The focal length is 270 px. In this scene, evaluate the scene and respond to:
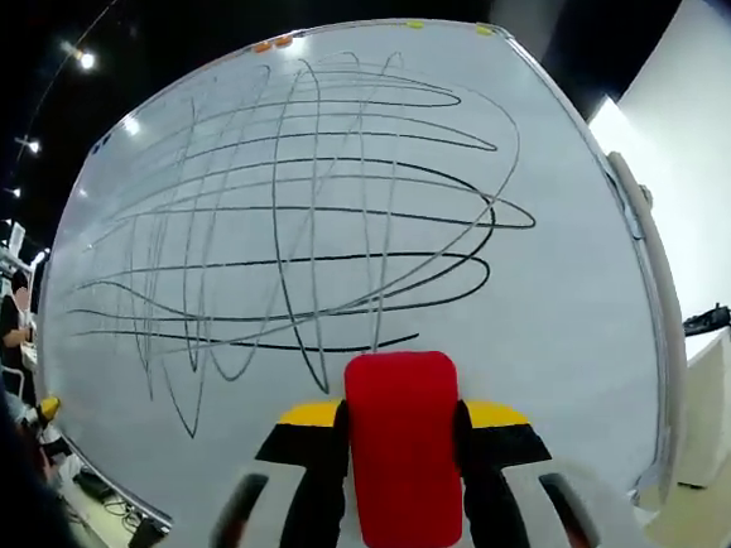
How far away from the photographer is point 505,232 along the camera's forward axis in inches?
6.05

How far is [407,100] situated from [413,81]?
0.127ft

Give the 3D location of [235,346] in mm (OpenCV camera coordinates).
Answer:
(-86, 46, 155)

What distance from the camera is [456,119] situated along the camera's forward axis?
19.1 centimetres

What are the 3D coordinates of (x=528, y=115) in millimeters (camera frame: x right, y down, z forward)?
(153, -158, 189)

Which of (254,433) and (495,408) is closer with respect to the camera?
(495,408)

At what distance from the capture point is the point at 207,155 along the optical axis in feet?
0.702

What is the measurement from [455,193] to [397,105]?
10.9cm

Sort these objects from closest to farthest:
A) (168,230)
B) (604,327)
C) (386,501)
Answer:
1. (386,501)
2. (604,327)
3. (168,230)

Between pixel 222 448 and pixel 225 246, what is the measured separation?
5.66 inches

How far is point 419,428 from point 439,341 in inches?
2.13

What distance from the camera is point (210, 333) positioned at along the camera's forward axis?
160 millimetres

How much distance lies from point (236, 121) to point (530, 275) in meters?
0.300

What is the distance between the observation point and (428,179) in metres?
0.170

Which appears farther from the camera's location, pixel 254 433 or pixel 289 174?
pixel 289 174

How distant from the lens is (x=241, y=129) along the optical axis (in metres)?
0.216

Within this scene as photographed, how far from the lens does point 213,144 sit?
218 mm

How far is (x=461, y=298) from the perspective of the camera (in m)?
0.143

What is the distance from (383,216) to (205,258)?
5.43 inches

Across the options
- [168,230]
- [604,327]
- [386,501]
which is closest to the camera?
[386,501]

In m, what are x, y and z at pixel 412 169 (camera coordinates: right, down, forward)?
(0.031, -0.073, 0.174)

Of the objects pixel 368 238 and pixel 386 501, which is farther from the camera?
pixel 368 238

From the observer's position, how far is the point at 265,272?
16.4 centimetres
